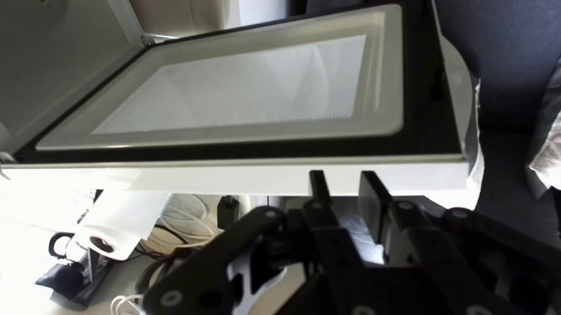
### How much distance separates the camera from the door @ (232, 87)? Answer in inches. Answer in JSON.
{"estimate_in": 13.9}

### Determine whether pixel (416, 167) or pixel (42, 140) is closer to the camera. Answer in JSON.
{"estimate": "pixel (416, 167)"}

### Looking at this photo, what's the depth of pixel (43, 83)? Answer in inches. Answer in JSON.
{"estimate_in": 18.0}

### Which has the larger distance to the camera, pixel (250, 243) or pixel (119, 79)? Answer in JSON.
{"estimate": "pixel (119, 79)"}

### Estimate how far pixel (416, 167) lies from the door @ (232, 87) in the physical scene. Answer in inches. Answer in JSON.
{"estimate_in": 9.0}

